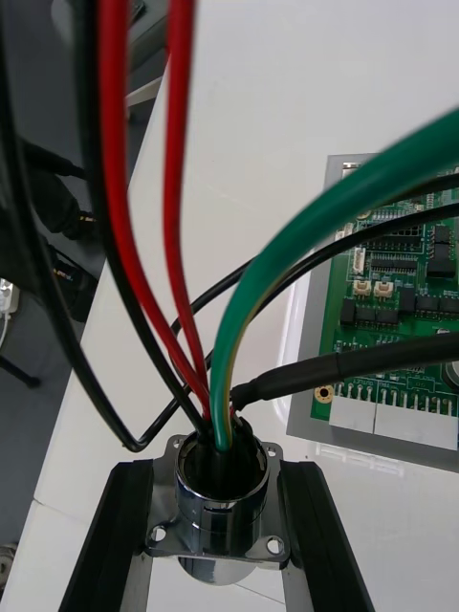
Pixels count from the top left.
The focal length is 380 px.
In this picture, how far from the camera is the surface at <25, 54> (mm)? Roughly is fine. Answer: 1778 millimetres
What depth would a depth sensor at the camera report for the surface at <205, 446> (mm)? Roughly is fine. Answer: 96 millimetres
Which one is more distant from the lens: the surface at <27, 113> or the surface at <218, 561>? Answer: the surface at <27, 113>
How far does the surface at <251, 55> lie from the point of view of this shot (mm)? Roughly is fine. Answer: 463 millimetres
